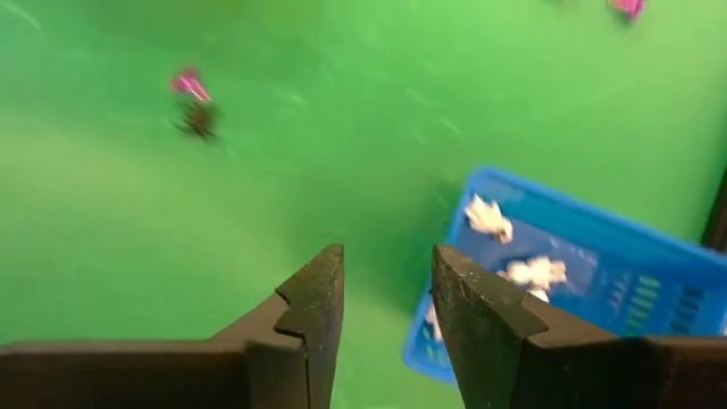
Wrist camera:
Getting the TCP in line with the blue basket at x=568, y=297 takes 124 mm to the right and 88 mm down.
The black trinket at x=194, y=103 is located 210 mm from the end effector's fingertips.
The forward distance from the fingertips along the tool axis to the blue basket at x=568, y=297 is 110 mm.
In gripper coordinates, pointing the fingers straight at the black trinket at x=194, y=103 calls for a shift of 126 mm to the left and 30 mm up.
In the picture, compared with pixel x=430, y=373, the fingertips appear higher.
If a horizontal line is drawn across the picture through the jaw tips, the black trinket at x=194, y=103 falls above it.
